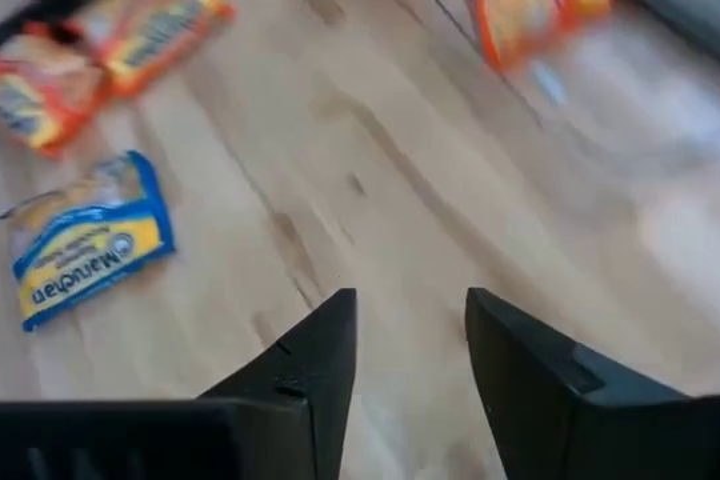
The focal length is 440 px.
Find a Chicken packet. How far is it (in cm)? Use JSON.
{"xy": [91, 231], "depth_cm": 35.2}
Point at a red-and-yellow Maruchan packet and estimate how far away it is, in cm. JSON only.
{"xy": [34, 88], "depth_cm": 43.0}
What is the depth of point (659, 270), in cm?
28.9
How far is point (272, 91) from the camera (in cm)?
40.8
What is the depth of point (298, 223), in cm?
35.4
